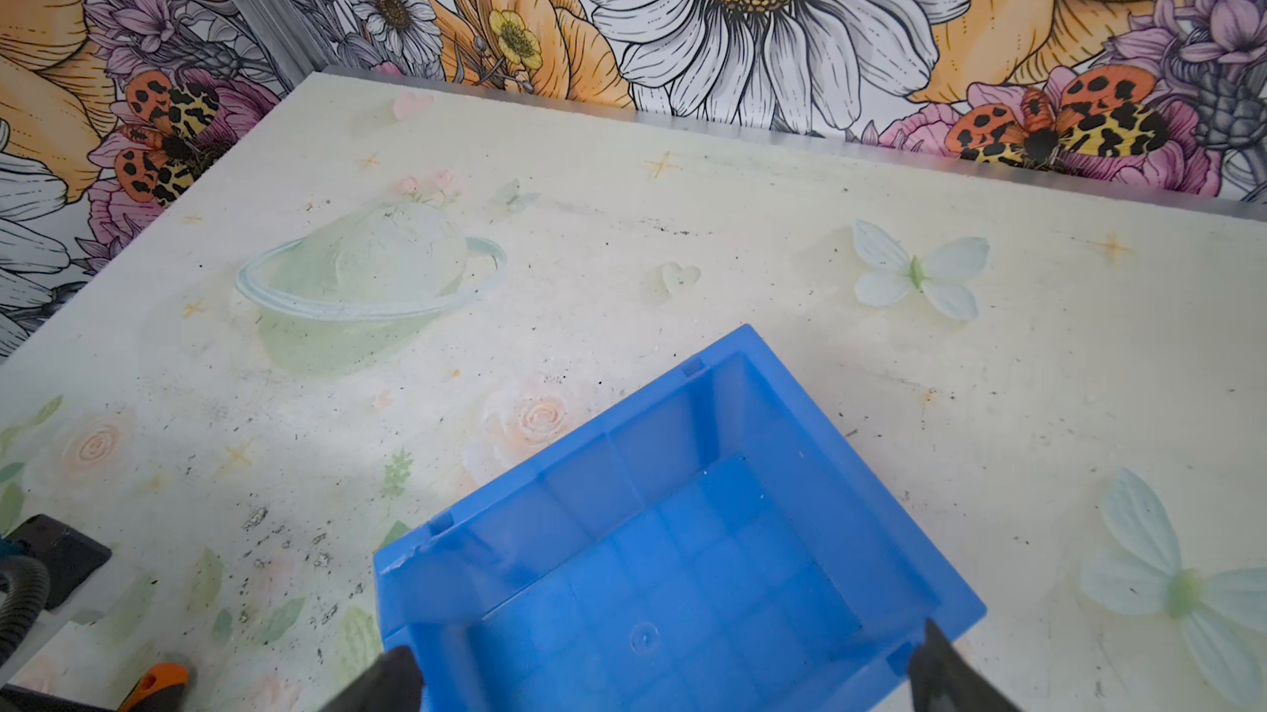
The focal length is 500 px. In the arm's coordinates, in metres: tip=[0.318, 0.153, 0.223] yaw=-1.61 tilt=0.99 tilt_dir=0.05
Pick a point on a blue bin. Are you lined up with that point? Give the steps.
Blue bin: at (667, 604)
Going straight down, the gripper lands at: (711, 683)
Gap right in the image: about -0.026 m
Gap up in the image: about 0.039 m
Image right, in the arm's axes = (cos(yaw), sin(yaw)) = (cos(-1.61), sin(-1.61)) = (-0.039, -0.999)
Image up, in the arm's axes = (-sin(yaw), cos(yaw)) = (0.999, -0.039)
Move = gap right * image right + gap up * image up = -0.026 * (-0.039, -0.999) + 0.039 * (0.999, -0.039) = (0.040, 0.024) m
Target = tip + move = (0.318, 0.153) + (0.040, 0.024) = (0.358, 0.177) m
Distance to move = sqrt(0.040^2 + 0.024^2) = 0.047 m
Lined up (within 0.02 m)? 0.047 >= 0.02, so no
